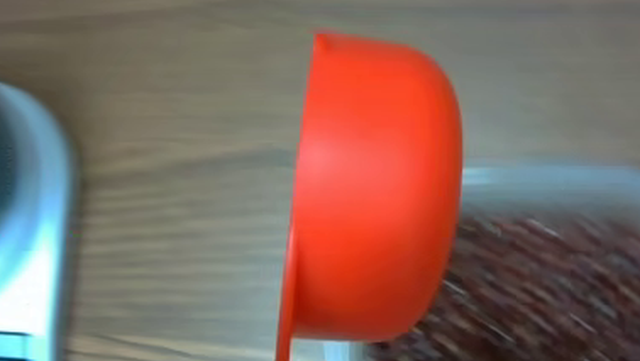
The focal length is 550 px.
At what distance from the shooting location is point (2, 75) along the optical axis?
1.249 feet

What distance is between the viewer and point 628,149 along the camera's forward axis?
0.970 ft

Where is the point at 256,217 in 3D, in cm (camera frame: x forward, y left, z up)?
(32.3, 3.8, -2.2)

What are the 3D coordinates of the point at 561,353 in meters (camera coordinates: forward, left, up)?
(0.251, -0.111, -0.080)

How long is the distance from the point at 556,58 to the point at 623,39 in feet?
0.12

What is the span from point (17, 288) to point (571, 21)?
35.3 centimetres

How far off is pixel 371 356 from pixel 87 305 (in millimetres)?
186

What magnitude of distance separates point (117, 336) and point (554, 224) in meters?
0.25

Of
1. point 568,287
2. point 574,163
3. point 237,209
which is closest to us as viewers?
point 568,287

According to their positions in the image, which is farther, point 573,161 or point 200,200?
point 200,200

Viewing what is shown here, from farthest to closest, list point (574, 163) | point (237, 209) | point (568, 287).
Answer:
point (237, 209) > point (574, 163) > point (568, 287)

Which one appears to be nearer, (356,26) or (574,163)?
(574,163)

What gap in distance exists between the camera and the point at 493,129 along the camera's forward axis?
12.24 inches

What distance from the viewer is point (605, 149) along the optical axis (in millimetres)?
298

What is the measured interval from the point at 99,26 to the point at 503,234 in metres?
0.29

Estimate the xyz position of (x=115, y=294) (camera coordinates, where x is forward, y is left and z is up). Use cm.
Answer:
(32.7, 12.5, -7.0)

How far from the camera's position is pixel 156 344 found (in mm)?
315

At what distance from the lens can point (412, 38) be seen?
333 millimetres

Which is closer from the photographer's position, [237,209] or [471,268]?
[471,268]

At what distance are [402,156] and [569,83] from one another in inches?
9.79

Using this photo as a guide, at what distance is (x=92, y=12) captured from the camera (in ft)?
1.24

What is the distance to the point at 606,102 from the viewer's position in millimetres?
304

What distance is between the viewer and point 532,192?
0.866ft
